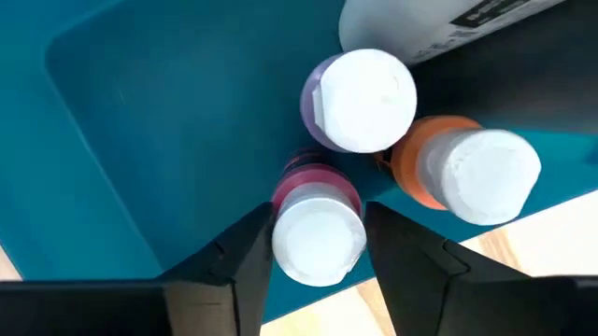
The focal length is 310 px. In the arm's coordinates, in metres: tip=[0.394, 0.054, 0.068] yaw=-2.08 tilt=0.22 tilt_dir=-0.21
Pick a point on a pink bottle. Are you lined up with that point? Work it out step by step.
Pink bottle: pixel (313, 182)
Going straight down, the gripper lands at: (326, 218)
Offset right in the picture ≈ -0.005 m
Offset up in the picture ≈ 0.015 m
Picture right, in the arm's axes = (cos(yaw), sin(yaw)) = (cos(-2.08), sin(-2.08)) = (-0.487, -0.873)
Picture up, in the arm's axes = (-sin(yaw), cos(yaw)) = (0.873, -0.487)
Move = offset right × picture right + offset up × picture up = -0.005 × (-0.487, -0.873) + 0.015 × (0.873, -0.487) = (0.016, -0.003) m
Target = tip + move = (0.394, 0.054) + (0.016, -0.003) = (0.410, 0.051) m
Length of the move = √(0.016² + (-0.003)²) = 0.016 m
Lined up (within 0.02 m)? 0.016 < 0.02, so yes
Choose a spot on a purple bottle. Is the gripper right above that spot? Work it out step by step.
Purple bottle: pixel (359, 97)
Going straight down, the gripper lands at: (326, 218)
Offset right in the picture ≈ 0.007 m
Offset up in the picture ≈ 0.041 m
Picture right, in the arm's axes = (cos(yaw), sin(yaw)) = (cos(-2.08), sin(-2.08)) = (-0.487, -0.873)
Picture up, in the arm's axes = (-sin(yaw), cos(yaw)) = (0.873, -0.487)
Move = offset right × picture right + offset up × picture up = 0.007 × (-0.487, -0.873) + 0.041 × (0.873, -0.487) = (0.032, -0.026) m
Target = tip + move = (0.394, 0.054) + (0.032, -0.026) = (0.426, 0.028) m
Length of the move = √(0.032² + (-0.026)²) = 0.041 m
Lined up (within 0.02 m)? 0.041 ≥ 0.02, so no
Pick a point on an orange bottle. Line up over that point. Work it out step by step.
Orange bottle: pixel (481, 177)
Going straight down, the gripper lands at: (326, 218)
Offset right in the picture ≈ 0.039 m
Offset up in the picture ≈ 0.021 m
Picture right, in the arm's axes = (cos(yaw), sin(yaw)) = (cos(-2.08), sin(-2.08)) = (-0.487, -0.873)
Picture up, in the arm's axes = (-sin(yaw), cos(yaw)) = (0.873, -0.487)
Move = offset right × picture right + offset up × picture up = 0.039 × (-0.487, -0.873) + 0.021 × (0.873, -0.487) = (-0.001, -0.044) m
Target = tip + move = (0.394, 0.054) + (-0.001, -0.044) = (0.393, 0.010) m
Length of the move = √((-0.001)² + (-0.044)²) = 0.044 m
Already lined up (within 0.02 m)? 0.044 ≥ 0.02, so no
